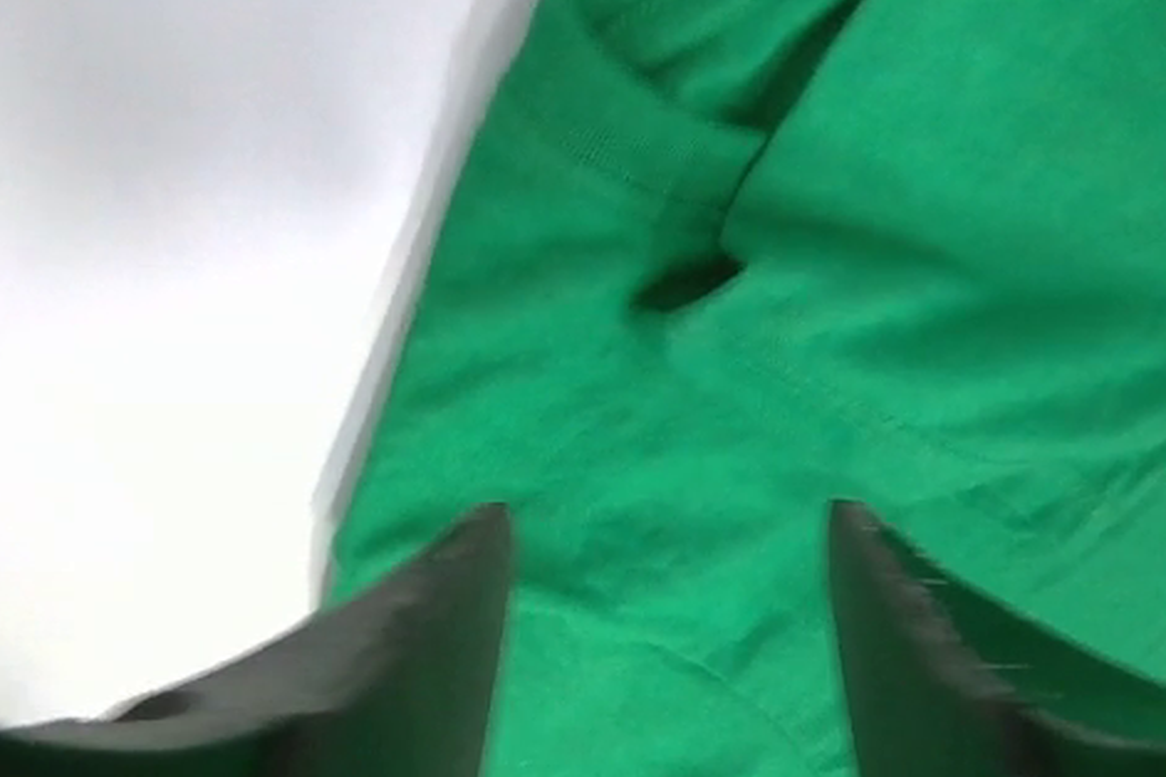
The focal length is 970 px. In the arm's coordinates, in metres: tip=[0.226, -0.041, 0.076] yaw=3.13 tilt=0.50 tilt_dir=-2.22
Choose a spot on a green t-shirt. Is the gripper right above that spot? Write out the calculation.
Green t-shirt: at (991, 256)
Going straight down, the gripper lands at: (573, 358)
Offset right in the image ≈ 0.101 m
Offset up in the image ≈ 0.011 m
Image right, in the arm's axes = (cos(yaw), sin(yaw)) = (cos(3.13), sin(3.13)) = (-1.000, 0.012)
Image up, in the arm's axes = (-sin(yaw), cos(yaw)) = (-0.012, -1.000)
Move = offset right * image right + offset up * image up = 0.101 * (-1.000, 0.012) + 0.011 * (-0.012, -1.000) = (-0.101, -0.010) m
Goal = tip + move = (0.226, -0.041) + (-0.101, -0.010) = (0.125, -0.051) m
Distance to move = sqrt((-0.101)^2 + (-0.010)^2) = 0.101 m
Lined up (within 0.02 m)? 0.101 >= 0.02, so no
